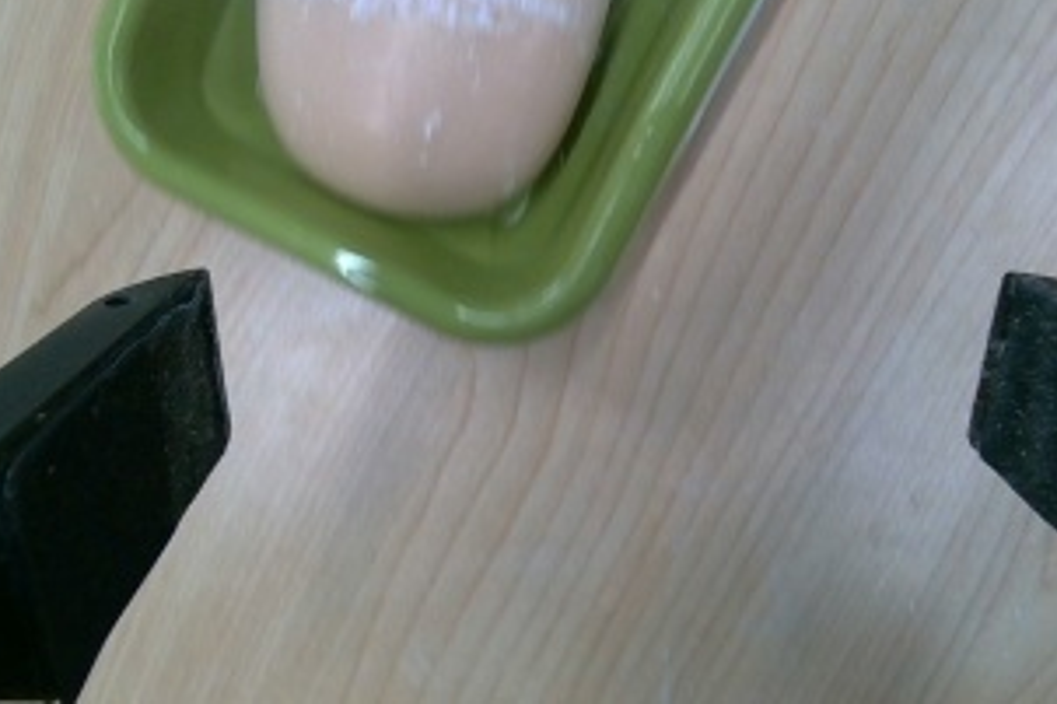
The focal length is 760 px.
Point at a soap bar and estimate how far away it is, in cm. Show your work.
Position in the image: (435, 22)
Edges: (260, 40), (596, 40)
Apparent size = 596 - 260 = 336 px
Actual size ~ 5.3 cm
Distance = focal length * actual size / apparent size = 760 * 5.3 / 336 = 12.0 cm
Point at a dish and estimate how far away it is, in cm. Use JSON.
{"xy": [302, 194], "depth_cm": 12.8}
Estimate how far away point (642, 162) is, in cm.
11.6
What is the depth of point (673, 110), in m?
0.11
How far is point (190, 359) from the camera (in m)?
0.09
